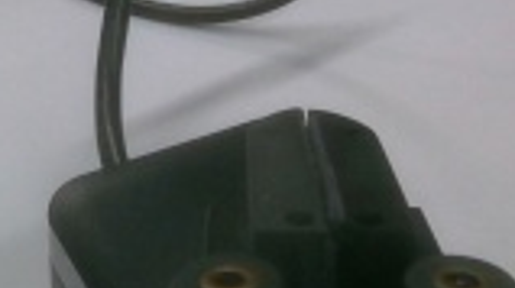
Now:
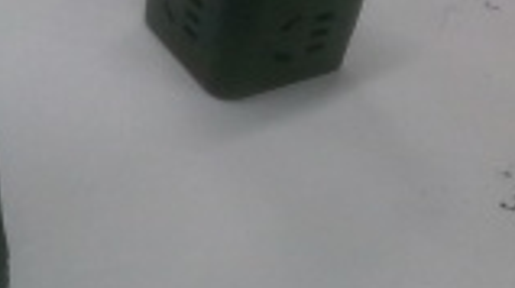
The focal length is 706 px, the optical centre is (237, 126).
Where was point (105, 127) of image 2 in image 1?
out of view
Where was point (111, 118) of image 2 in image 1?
out of view
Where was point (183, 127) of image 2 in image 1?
out of view
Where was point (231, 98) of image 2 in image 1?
out of view
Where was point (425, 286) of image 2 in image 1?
out of view
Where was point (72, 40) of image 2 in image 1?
out of view
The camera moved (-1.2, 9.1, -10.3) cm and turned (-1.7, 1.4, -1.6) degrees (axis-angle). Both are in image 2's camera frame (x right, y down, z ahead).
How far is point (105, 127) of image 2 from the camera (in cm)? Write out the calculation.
Same point in image 1: out of view, so can't triangulate
Estimated depth ≈ 21.7 cm
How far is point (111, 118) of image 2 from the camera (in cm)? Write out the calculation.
Same point in image 1: out of view, so can't triangulate
Estimated depth ≈ 22.1 cm
